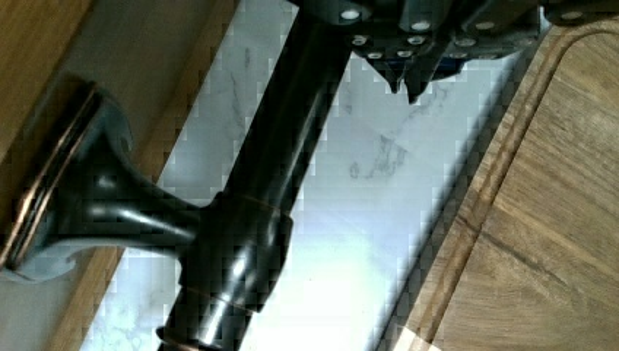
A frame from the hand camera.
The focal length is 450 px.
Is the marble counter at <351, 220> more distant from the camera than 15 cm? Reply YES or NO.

YES.

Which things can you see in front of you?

I can see a glossy dark bar on a flared mount, a pale marble-look surface, wooden surfaces and part of my gripper.

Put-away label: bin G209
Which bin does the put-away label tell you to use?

The label says to use bin G209.

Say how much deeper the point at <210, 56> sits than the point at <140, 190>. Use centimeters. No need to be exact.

~10 cm.

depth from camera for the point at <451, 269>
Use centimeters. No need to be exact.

~21 cm.

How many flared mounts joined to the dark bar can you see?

I can see one flared mount.

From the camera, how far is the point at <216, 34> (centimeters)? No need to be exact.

~21 cm.

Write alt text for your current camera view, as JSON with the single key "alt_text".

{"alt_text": "Close-up of a glossy black bar with coppery edges on a flared mount, with a pale veined surface and wood behind it."}

